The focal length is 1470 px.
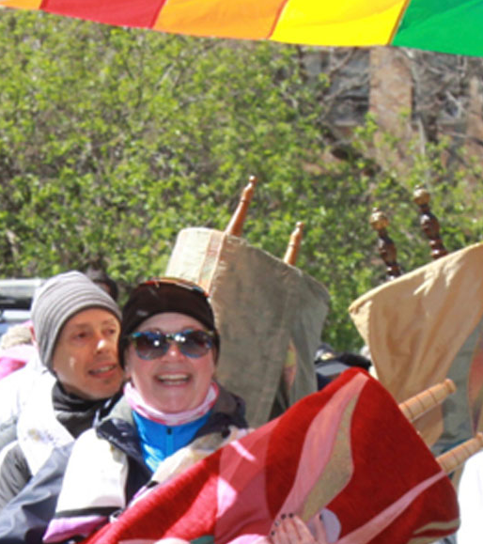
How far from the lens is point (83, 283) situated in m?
4.64

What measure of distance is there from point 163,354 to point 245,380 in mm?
1331

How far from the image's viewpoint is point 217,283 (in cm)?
493

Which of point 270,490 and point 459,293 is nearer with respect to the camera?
point 270,490

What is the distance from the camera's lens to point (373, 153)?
25547 mm

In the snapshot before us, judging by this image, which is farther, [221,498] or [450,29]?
[450,29]

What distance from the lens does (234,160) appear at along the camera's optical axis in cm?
1791

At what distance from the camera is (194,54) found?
18.4 metres

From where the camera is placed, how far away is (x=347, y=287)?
17945 mm

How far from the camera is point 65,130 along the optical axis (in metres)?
18.2

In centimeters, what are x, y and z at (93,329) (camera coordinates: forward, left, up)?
(447, 45, -17)

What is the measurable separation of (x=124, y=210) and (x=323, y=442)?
14.5m

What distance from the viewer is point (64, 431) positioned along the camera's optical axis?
3.95 meters

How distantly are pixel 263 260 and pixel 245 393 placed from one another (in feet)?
1.50

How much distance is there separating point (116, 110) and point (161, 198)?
1.26 metres

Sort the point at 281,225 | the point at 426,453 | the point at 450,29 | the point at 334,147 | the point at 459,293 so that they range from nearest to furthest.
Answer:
the point at 426,453 → the point at 450,29 → the point at 459,293 → the point at 281,225 → the point at 334,147

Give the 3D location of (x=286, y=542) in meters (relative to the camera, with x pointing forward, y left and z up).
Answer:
(3.22, -0.10, -0.60)

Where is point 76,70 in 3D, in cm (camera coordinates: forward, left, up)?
(1785, 198, 242)

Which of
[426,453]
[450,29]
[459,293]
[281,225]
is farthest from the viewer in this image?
[281,225]

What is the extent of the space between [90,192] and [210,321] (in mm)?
13694

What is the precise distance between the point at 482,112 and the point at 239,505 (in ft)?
83.4

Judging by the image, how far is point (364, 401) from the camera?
3314 millimetres

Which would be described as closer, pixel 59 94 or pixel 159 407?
pixel 159 407
